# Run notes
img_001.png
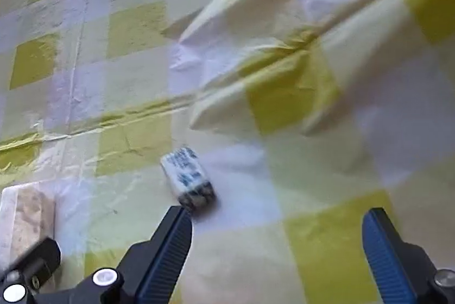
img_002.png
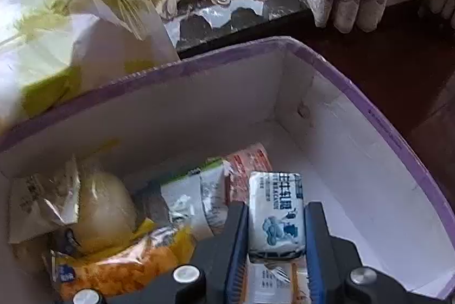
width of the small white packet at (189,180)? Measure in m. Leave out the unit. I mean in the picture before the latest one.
0.020

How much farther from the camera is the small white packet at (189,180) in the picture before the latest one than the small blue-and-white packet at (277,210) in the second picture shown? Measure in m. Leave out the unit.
0.056

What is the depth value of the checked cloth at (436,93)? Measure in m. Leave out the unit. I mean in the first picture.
0.163

